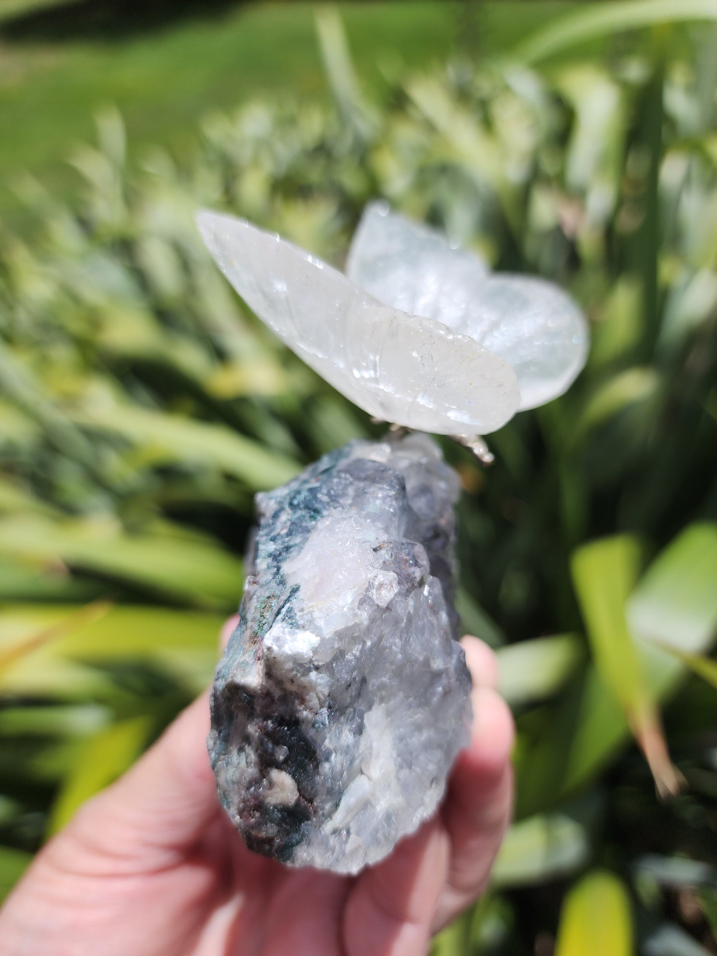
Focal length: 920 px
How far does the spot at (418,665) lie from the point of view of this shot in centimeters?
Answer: From the viewpoint of this photo, the spot at (418,665) is 17.4 cm away.
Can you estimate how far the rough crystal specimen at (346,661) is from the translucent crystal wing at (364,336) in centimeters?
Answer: The real-world distance between the translucent crystal wing at (364,336) and the rough crystal specimen at (346,661) is approximately 5.9 cm.
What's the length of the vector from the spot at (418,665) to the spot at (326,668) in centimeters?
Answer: In the real scene, the spot at (418,665) and the spot at (326,668) are separated by 2.3 cm, point to point.
